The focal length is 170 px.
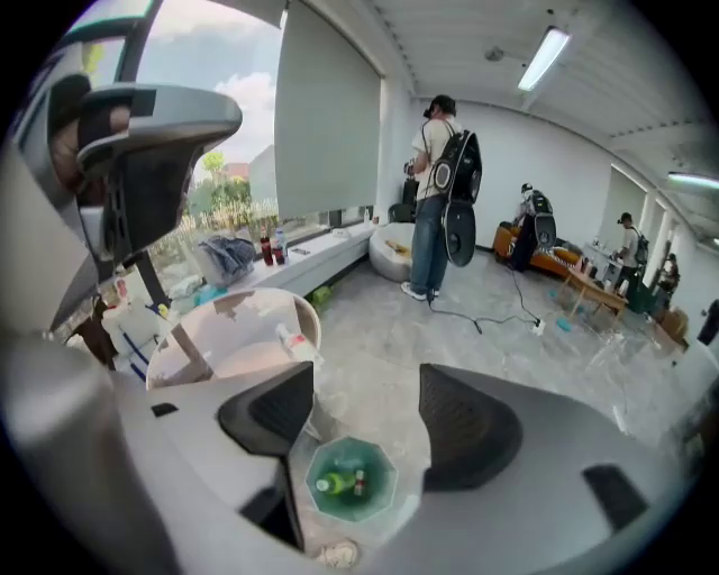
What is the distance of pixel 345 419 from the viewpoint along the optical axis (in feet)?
2.024

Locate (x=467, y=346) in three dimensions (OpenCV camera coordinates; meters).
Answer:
(0.676, 0.417, 0.978)

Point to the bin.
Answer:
(382, 461)

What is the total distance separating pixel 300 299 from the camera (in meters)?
0.630

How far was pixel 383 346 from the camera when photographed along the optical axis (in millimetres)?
993

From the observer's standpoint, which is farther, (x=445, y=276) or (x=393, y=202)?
(x=393, y=202)

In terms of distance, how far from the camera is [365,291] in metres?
1.526

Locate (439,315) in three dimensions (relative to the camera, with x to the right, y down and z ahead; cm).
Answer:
(59.0, 25.2, 126.4)

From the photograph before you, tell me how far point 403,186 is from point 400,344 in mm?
2875

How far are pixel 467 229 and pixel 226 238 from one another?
59.89 inches

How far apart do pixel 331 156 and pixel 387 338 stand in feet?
5.291

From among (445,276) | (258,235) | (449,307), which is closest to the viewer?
(258,235)

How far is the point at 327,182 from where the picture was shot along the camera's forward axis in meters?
1.402

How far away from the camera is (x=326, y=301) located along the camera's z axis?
4.506ft

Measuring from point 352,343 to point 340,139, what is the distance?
180.9 cm

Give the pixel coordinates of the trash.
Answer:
(334,485)

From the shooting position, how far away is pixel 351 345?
0.994 m

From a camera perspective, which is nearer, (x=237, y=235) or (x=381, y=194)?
(x=237, y=235)

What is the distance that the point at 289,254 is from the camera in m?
1.206
